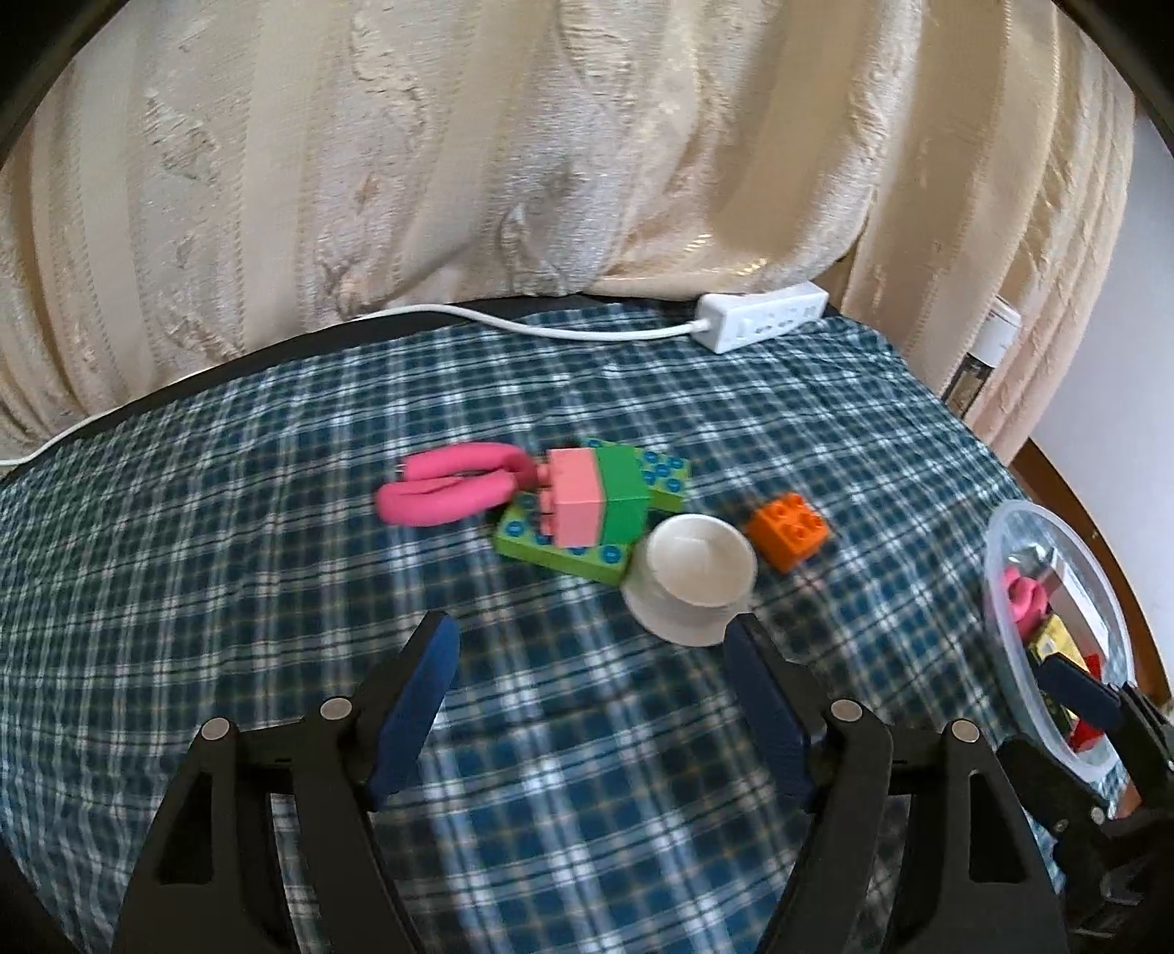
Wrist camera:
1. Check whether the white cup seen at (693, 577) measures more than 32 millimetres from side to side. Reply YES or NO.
YES
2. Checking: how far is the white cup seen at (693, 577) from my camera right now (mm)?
I'd estimate 187 millimetres.
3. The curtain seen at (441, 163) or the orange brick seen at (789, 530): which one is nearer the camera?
That's the orange brick.
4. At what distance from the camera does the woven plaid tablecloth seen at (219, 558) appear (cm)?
Somewhere near 19 centimetres.
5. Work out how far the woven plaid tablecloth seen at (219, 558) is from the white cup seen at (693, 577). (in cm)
About 25 centimetres.
